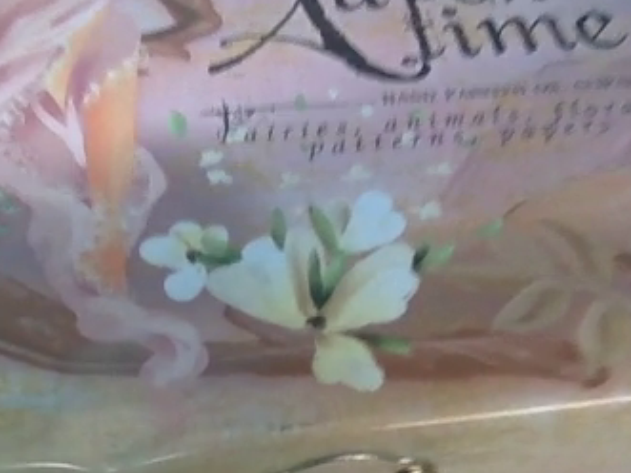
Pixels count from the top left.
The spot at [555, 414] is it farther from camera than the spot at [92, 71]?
no
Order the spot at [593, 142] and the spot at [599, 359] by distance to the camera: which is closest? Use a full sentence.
Between the spot at [593, 142] and the spot at [599, 359], the one that comes first in depth is the spot at [599, 359].
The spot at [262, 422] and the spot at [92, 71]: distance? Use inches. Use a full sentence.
Measured in 3D, the distance from the spot at [262, 422] to the spot at [92, 71] is 2.7 inches.
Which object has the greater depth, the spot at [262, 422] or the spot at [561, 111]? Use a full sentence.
Checking the spot at [262, 422] against the spot at [561, 111], the farther from the camera turns out to be the spot at [561, 111].
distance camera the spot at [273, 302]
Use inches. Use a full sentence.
Measured from the camera, the spot at [273, 302] is 3.7 inches away.
